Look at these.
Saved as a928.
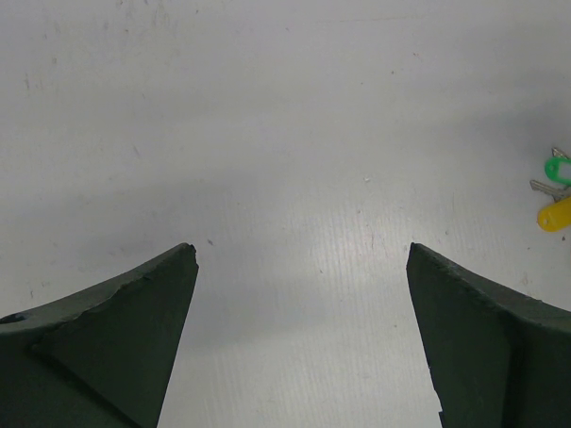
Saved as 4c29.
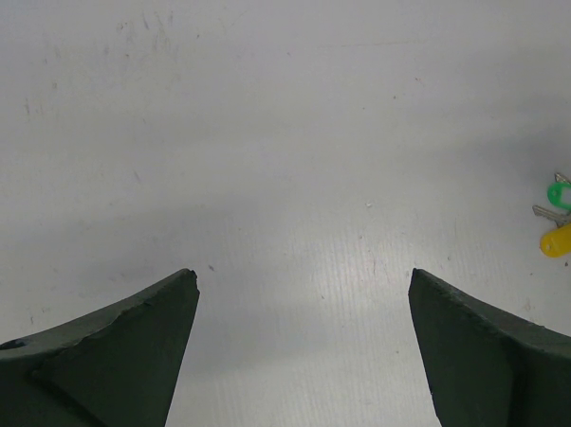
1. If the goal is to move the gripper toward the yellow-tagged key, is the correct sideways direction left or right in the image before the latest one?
right
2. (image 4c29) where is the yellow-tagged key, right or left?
right
